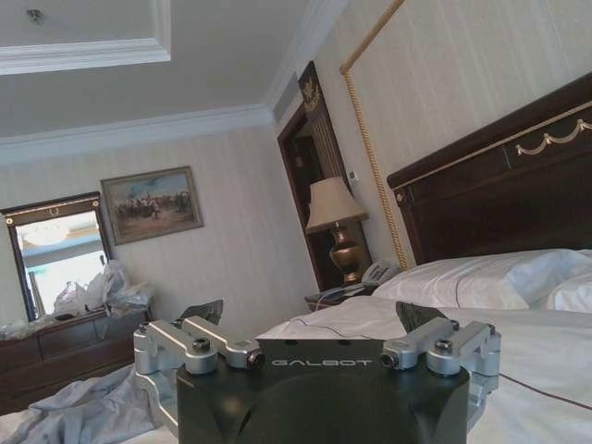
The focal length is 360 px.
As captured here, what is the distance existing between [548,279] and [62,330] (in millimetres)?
2881

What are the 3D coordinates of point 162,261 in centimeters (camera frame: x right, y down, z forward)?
(-116.5, 33.8, 327.0)

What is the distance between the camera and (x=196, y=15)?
7.367 ft

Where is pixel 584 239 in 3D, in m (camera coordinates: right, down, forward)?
(0.981, 0.051, 1.195)

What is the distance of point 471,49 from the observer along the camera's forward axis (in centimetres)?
145.9

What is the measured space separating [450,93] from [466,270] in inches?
31.65

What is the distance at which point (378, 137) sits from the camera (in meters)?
2.174

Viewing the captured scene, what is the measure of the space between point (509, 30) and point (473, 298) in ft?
3.203

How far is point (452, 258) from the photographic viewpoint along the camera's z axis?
5.483 feet

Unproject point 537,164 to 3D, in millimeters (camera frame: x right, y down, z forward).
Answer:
(879, -213, 1272)

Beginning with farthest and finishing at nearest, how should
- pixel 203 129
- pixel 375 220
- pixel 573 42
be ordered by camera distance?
pixel 203 129 → pixel 375 220 → pixel 573 42

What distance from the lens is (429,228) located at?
6.172 ft

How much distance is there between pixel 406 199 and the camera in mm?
1972

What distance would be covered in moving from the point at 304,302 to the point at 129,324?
1630 millimetres

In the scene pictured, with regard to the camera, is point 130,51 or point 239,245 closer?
point 130,51

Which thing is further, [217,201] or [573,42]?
[217,201]

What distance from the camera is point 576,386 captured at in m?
0.440

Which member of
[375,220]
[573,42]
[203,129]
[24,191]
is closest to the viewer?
[573,42]

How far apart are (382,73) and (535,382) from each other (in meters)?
1.867

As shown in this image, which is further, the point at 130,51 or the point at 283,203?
the point at 283,203

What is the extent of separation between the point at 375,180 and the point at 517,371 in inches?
74.19

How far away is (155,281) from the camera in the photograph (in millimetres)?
3224

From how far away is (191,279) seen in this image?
332.1cm
